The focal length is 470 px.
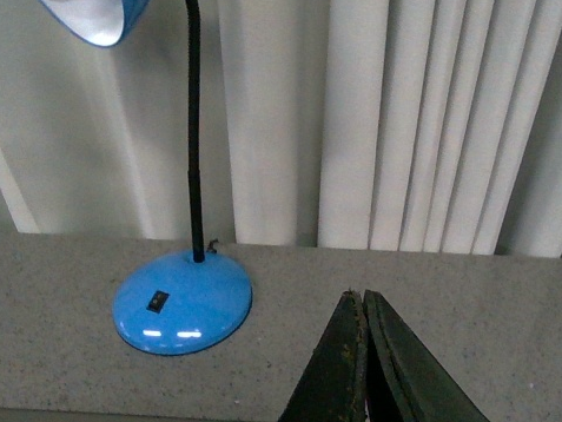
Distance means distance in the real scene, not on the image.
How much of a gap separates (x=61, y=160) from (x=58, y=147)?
17 mm

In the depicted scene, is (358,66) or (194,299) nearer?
(358,66)

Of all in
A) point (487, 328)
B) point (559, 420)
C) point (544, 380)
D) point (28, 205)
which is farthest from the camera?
point (28, 205)

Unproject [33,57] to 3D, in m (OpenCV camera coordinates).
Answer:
(-0.257, -0.160, 0.498)

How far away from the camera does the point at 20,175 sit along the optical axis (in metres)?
0.552

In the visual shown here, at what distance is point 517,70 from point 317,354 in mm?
420

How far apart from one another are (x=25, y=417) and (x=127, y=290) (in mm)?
142

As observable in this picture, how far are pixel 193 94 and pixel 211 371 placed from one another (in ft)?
0.801

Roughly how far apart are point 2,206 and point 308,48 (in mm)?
449

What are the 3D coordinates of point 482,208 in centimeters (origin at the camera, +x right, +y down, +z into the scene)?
(22.7, -0.3, 51.4)

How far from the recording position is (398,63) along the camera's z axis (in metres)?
0.417

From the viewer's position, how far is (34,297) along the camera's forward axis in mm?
510

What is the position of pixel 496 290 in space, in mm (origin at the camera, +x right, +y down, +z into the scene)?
(236, 87, 500)

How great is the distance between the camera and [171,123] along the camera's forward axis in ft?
1.672

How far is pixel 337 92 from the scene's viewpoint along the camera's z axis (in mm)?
449

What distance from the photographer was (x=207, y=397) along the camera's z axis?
0.402 metres

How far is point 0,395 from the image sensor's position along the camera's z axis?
0.411 metres

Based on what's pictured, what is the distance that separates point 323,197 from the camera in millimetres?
537

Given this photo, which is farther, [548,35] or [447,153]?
[447,153]

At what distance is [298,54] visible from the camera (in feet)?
1.472

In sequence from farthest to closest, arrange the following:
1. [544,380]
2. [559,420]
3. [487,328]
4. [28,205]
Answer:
[28,205] > [487,328] > [544,380] > [559,420]

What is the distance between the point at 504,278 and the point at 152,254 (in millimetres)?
409
